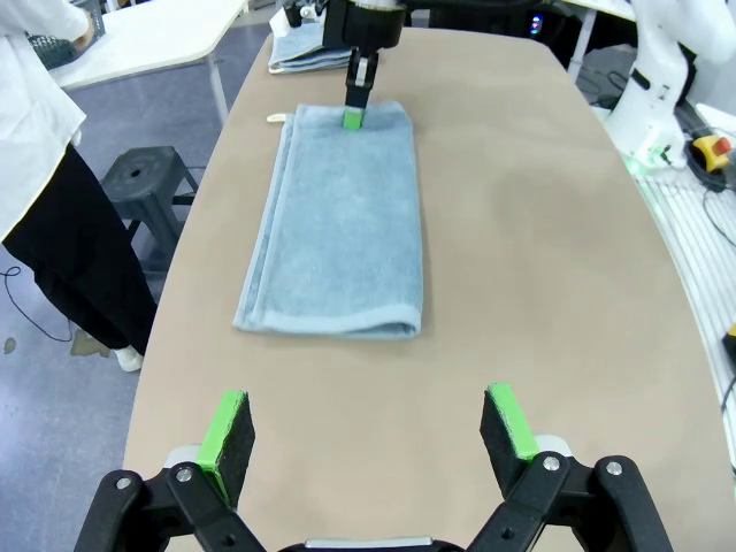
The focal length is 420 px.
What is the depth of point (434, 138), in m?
0.537
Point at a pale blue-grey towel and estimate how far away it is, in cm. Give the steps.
Pixel: (338, 219)
Opposite edges: (261, 220), (420, 220)
Apparent size = 420 − 261 = 159 px
Actual size ≈ 17.5 cm
Distance = focal length × actual size / apparent size = 420 × 17.5 / 159 = 46.2 cm
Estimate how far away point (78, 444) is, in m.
1.105
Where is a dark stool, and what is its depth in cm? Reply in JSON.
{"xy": [145, 184], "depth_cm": 117.2}
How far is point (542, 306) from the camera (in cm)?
39.2
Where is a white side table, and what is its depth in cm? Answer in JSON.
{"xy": [138, 40], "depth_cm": 83.5}
